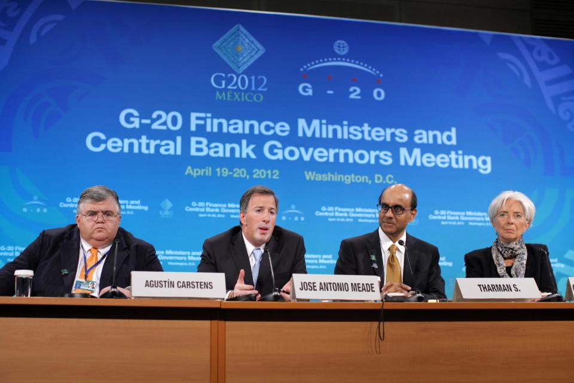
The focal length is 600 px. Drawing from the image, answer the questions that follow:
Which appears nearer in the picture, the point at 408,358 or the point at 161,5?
the point at 408,358

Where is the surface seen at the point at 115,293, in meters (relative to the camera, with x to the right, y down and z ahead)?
(-0.62, 0.37, 2.15)

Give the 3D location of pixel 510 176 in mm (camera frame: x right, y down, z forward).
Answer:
(1603, -105, 4273)

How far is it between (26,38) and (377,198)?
2.53 m

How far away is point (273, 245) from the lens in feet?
10.6

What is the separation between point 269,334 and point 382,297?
2.00ft

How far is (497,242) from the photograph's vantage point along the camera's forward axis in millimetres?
3412

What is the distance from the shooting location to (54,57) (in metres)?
3.83

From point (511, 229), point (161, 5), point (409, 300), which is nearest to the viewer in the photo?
point (409, 300)

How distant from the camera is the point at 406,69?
4.30 m

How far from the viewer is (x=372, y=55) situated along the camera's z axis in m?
4.28

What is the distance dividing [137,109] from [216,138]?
0.54 m

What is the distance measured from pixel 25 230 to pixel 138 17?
5.12ft

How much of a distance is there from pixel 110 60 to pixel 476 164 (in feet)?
8.59

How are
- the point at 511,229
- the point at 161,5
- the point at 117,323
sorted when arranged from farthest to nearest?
the point at 161,5
the point at 511,229
the point at 117,323

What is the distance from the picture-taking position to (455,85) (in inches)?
171

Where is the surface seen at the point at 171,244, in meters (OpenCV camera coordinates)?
(-0.74, 0.34, 3.80)

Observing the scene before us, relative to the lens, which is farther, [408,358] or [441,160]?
[441,160]

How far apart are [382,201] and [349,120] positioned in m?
0.94

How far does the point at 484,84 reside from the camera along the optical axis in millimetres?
4371

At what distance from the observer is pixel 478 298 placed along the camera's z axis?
2285mm

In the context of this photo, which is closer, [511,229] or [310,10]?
[511,229]

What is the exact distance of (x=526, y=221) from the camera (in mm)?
3432
